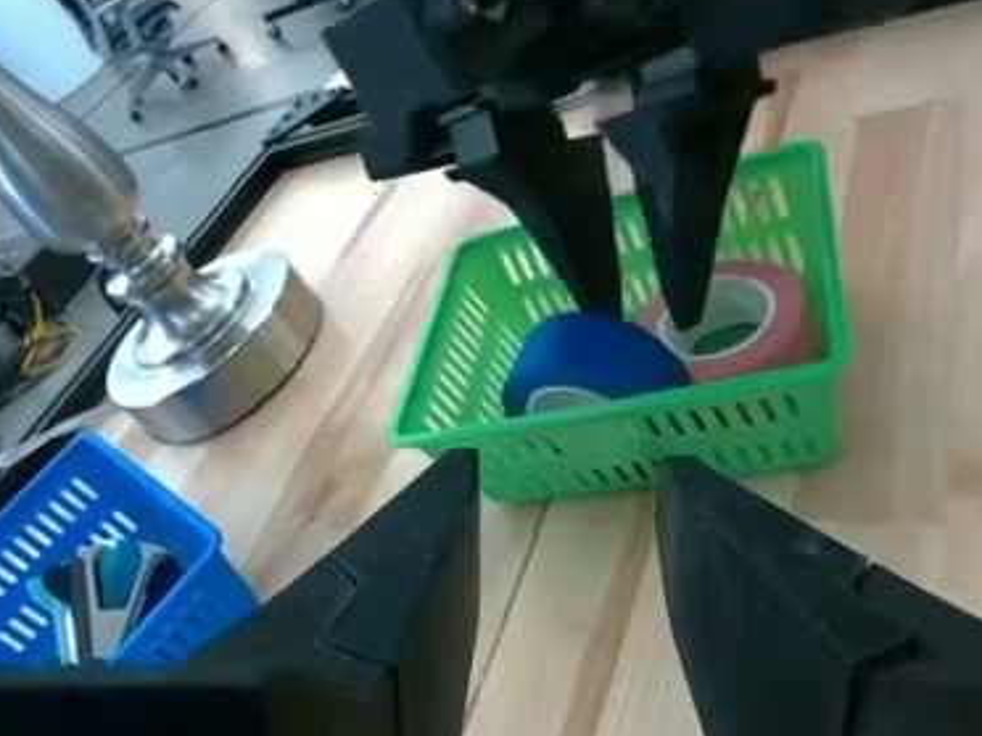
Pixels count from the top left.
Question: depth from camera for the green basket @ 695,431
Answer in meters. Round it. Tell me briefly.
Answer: It's 0.27 meters away.

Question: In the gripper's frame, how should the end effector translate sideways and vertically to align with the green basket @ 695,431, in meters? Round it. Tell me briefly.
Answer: Go 0.05 meters to the right and 0.06 meters down.

